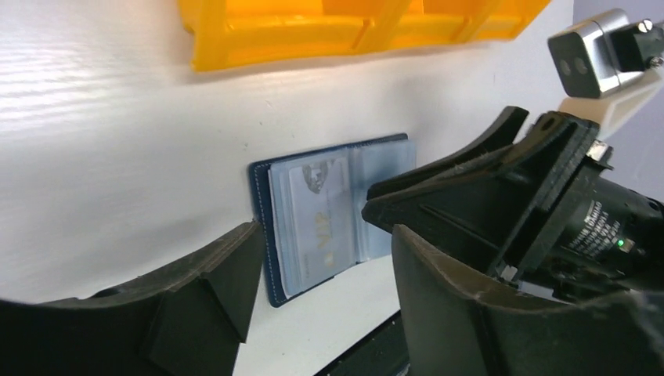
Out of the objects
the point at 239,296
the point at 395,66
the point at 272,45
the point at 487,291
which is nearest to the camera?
the point at 487,291

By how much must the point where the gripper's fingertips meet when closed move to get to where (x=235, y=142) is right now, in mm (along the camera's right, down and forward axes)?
(-58, -47, 60)

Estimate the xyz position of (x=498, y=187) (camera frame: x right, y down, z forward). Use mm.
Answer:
(91, -2, 190)

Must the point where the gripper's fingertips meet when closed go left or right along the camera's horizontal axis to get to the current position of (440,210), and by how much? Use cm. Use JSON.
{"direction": "right", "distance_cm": 6.6}

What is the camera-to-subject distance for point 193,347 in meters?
0.084

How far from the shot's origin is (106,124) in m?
0.164

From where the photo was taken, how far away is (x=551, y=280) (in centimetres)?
21.3

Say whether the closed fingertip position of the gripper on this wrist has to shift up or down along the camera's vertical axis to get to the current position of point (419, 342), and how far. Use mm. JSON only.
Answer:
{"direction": "down", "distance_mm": 29}

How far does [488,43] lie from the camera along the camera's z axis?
0.399 meters

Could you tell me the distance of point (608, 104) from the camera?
0.179 meters

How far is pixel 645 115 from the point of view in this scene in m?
0.576

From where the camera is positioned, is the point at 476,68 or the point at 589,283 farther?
the point at 476,68

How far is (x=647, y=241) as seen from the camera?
18.9cm

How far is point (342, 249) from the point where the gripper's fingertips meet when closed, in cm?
12.4

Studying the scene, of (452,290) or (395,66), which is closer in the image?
(452,290)

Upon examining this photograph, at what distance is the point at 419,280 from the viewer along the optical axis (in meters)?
0.100

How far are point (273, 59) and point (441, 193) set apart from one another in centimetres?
12.2

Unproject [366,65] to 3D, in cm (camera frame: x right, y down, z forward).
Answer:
(2.4, -10.2, 27.4)

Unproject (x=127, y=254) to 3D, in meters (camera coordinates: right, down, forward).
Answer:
(-0.110, 0.033, 0.177)

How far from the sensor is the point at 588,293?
21.4 centimetres

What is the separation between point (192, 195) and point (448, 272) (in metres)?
0.157

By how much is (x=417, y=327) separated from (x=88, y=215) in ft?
0.527

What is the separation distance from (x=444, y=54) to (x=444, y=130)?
0.251ft

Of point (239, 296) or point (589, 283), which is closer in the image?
point (239, 296)

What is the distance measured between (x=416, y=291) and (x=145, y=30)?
17.8cm

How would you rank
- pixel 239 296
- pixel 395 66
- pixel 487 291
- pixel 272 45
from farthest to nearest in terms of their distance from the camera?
1. pixel 395 66
2. pixel 272 45
3. pixel 239 296
4. pixel 487 291

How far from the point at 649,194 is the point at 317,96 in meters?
0.687
